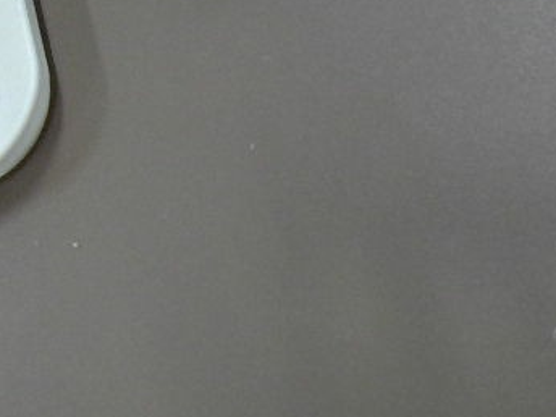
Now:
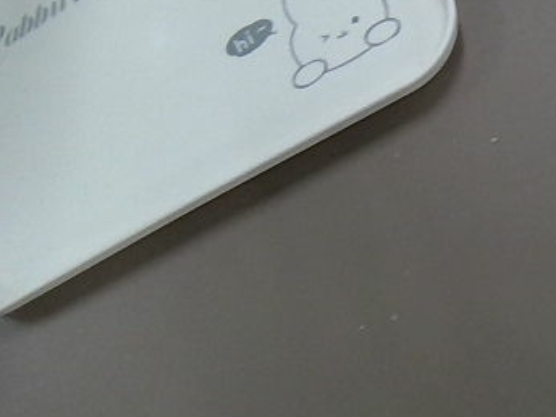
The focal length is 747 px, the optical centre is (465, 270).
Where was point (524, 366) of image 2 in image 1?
out of view
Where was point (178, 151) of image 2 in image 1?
out of view
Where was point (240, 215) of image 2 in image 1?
out of view
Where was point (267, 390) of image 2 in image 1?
out of view
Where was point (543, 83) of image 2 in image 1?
[138, 174]
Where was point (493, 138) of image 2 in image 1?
[78, 241]
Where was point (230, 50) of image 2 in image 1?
out of view
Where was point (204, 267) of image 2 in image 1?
out of view
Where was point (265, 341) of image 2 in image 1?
out of view
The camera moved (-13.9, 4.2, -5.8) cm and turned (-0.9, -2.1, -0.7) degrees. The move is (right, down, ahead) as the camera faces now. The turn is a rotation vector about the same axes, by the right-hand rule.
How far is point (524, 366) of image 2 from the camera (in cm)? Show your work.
In image 1: out of view, so can't triangulate
Depth by eye ≈ 29.8 cm
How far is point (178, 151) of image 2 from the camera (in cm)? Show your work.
In image 1: out of view, so can't triangulate
Depth by eye ≈ 37.9 cm
